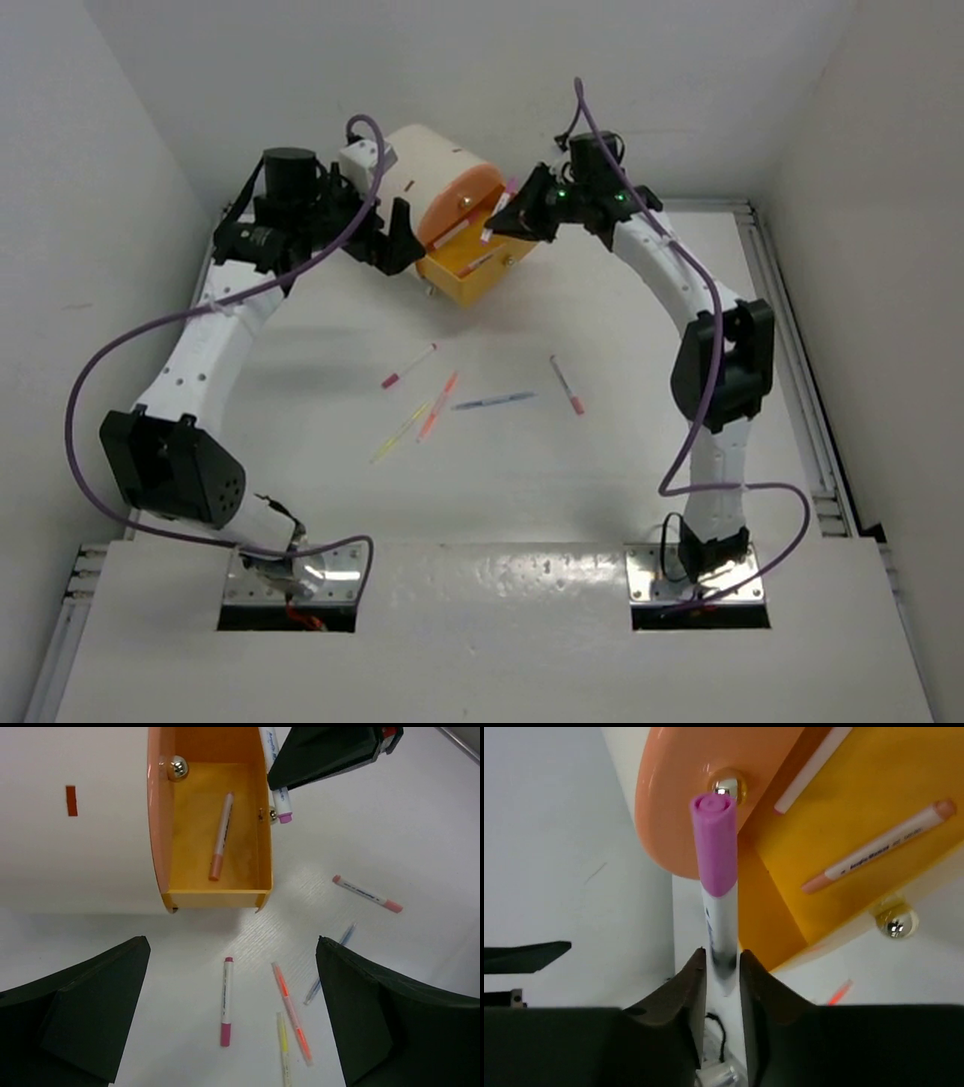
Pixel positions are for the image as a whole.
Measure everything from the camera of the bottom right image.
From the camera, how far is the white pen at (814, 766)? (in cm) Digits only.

23.2

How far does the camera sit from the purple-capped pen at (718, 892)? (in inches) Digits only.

4.2

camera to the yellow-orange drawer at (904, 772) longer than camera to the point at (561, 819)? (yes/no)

No.

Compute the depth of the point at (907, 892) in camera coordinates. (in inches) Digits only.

6.4

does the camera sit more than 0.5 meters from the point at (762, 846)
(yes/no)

No.

